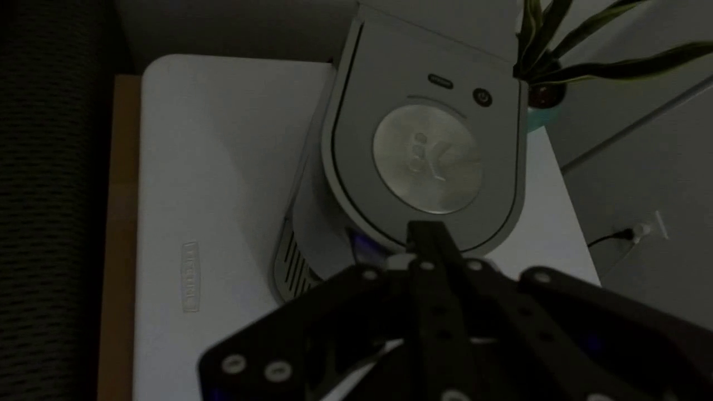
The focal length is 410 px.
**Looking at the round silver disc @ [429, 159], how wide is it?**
6.1 cm

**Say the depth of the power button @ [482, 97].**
23.5 cm

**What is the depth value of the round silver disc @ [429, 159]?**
21.0 cm

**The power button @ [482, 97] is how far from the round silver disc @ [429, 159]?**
5.7 cm

